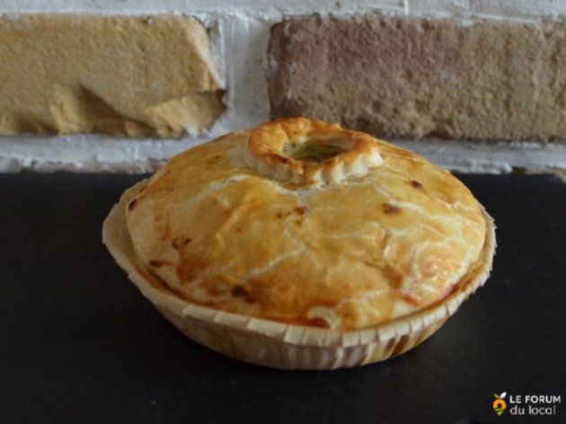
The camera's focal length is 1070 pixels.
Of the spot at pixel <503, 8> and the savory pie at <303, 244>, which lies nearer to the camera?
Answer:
It's the savory pie at <303, 244>.
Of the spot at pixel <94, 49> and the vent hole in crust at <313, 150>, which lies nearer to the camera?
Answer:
It's the vent hole in crust at <313, 150>.
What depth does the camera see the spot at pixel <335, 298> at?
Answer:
It's 426 millimetres away.
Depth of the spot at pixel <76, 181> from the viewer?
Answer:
604 millimetres, roughly.
